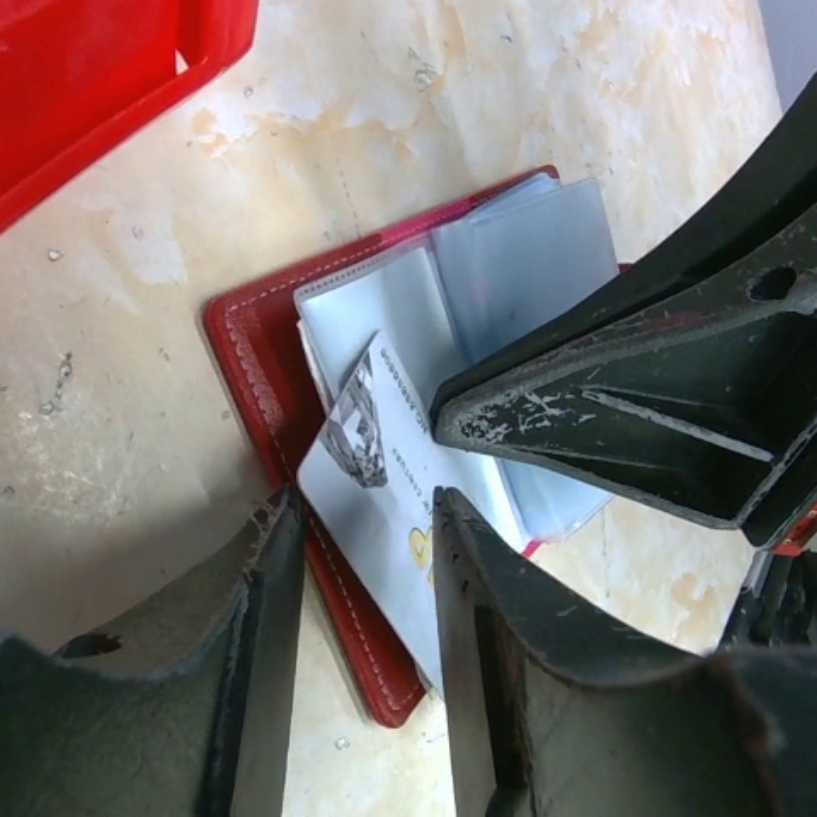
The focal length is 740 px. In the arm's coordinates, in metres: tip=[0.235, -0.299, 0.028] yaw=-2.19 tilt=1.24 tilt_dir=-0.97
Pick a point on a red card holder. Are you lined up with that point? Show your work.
Red card holder: at (252, 332)
Spot straight below the gripper: (332, 507)
Offset right in the image ≈ -0.022 m
Offset up in the image ≈ 0.034 m
Image right, in the arm's axes = (cos(yaw), sin(yaw)) = (cos(-2.19), sin(-2.19)) = (-0.580, -0.814)
Image up, in the arm's axes = (-sin(yaw), cos(yaw)) = (0.814, -0.580)
Move = offset right × image right + offset up × image up = -0.022 × (-0.580, -0.814) + 0.034 × (0.814, -0.580) = (0.040, -0.002) m
Goal = tip + move = (0.235, -0.299) + (0.040, -0.002) = (0.275, -0.301) m
Distance to move = √(0.040² + (-0.002)²) = 0.040 m
Lined up (within 0.02 m)? 0.040 ≥ 0.02, so no
